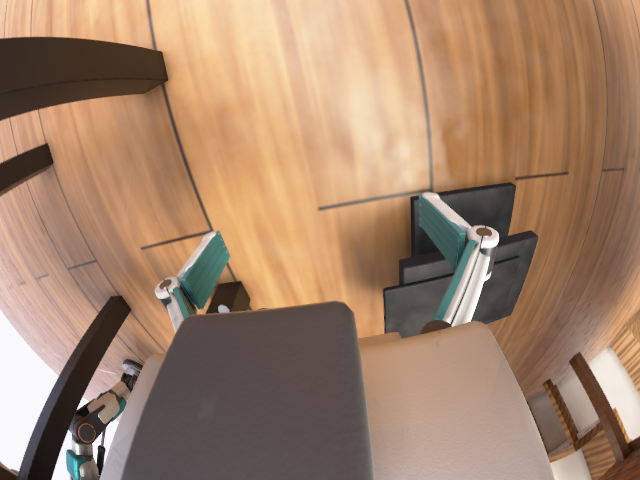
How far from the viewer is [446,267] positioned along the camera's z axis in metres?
0.212

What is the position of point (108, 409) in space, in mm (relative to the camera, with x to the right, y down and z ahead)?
(-526, 421, 347)

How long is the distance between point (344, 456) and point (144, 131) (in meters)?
0.336

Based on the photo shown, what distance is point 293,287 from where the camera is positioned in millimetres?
348

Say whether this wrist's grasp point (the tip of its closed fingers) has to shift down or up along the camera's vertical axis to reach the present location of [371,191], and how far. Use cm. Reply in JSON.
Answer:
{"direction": "up", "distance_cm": 4.6}

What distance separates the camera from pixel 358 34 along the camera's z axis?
186 mm

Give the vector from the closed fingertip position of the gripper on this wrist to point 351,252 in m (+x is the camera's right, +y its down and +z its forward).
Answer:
(0.042, 0.026, 0.146)

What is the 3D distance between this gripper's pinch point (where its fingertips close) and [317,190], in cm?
11.3

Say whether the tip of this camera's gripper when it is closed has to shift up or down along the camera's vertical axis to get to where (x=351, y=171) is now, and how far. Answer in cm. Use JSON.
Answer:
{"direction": "up", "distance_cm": 6.6}

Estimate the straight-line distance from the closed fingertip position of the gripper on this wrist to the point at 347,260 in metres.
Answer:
0.161

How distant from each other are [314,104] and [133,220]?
29.3 centimetres

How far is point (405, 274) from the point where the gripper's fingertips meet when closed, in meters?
0.098

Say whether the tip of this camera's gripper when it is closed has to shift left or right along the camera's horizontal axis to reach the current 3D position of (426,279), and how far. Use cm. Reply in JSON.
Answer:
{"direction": "right", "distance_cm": 10.1}

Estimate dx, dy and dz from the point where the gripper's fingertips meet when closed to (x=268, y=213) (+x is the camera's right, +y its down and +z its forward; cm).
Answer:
(-6.0, -2.2, 11.6)

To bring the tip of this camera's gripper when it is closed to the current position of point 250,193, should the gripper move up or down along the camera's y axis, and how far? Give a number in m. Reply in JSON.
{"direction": "up", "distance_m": 0.044}

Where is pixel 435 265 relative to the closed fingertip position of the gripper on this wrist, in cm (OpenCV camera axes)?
(10.7, 3.3, 3.7)

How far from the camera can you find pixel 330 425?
0.020 meters

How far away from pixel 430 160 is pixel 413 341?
0.259 metres

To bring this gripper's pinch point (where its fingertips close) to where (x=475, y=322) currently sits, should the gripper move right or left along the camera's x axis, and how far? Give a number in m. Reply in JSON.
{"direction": "right", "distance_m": 0.038}

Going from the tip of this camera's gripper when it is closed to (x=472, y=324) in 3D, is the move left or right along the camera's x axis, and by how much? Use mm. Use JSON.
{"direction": "right", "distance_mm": 37}
